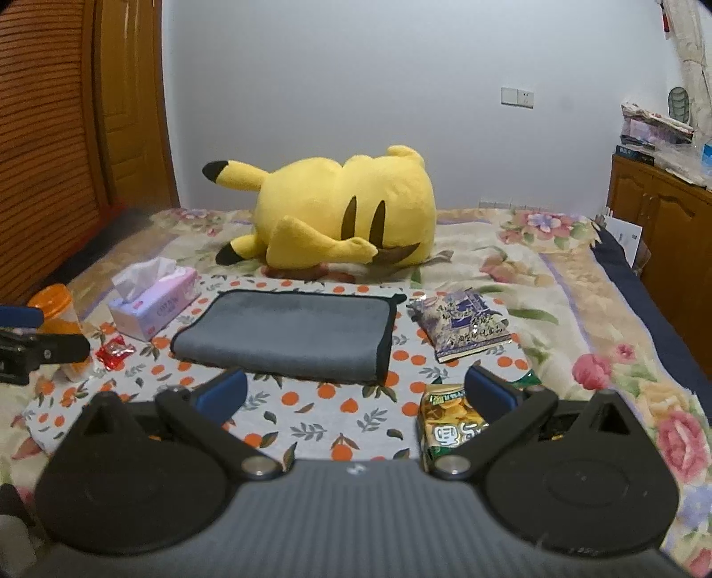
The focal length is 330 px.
Operator: nearer the camera? point <489, 195> or point <274, 417>
Robot: Point <274, 417> is nearer the lens.
Operator: Determine the distance from point <274, 417> to point <489, 195>.
Robot: It's about 1.57 meters.
Operator: Depth of point <265, 32> from the viewer?
Robot: 1.28 meters.
Operator: Need the farther of point <418, 230> and point <417, 90> from the camera.
Robot: Point <417, 90>, by depth.
Operator: Does point <499, 432> lie beyond 0.1 meters of the camera?
Robot: No
Operator: How far is point <253, 104> from me, looking through this camera?
Robot: 1.51 meters, roughly.
Operator: how far point <253, 104> from point <265, 32>
Robot: 0.43 meters
